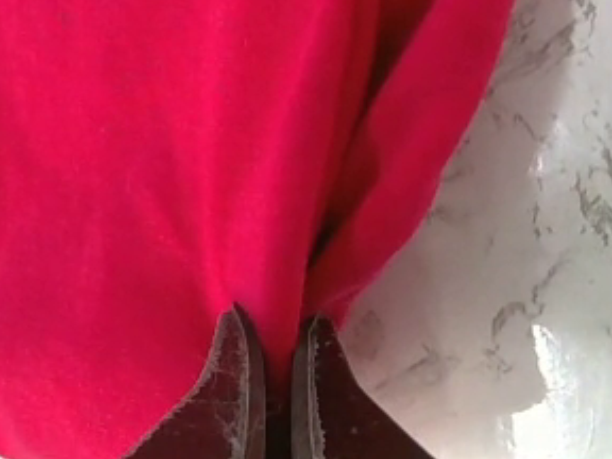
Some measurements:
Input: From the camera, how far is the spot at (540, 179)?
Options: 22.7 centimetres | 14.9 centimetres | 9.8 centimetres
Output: 14.9 centimetres
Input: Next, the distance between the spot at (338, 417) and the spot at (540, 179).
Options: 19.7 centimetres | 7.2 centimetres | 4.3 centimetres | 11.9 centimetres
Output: 7.2 centimetres
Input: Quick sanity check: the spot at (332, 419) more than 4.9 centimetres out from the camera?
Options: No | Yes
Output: Yes
